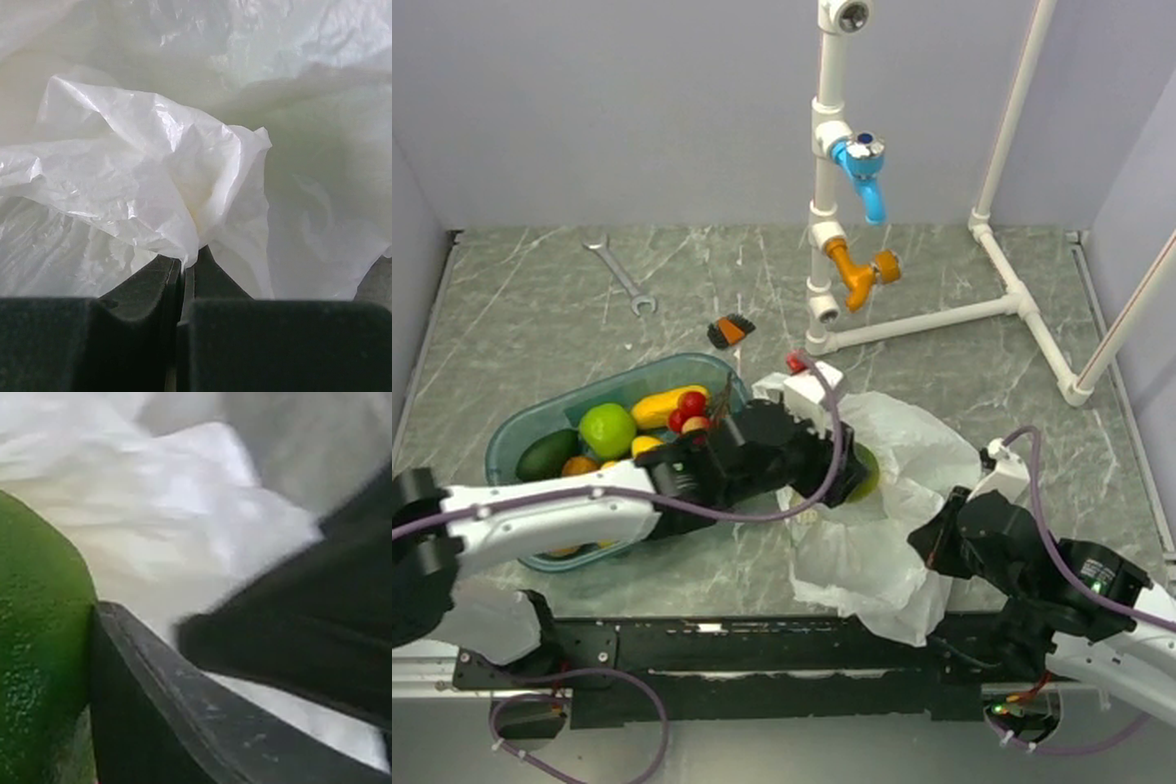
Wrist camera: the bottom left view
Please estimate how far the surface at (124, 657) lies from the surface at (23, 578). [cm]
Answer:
Going straight from the surface at (124, 657) to the surface at (23, 578) covers 2cm.
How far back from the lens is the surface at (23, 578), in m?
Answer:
From the lens, the surface at (23, 578) is about 0.13m away.
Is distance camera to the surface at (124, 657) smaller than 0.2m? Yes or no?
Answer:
Yes
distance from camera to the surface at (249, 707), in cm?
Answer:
Along the camera's viewing axis, the surface at (249, 707) is 10cm out.
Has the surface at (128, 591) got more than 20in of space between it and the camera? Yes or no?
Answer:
No
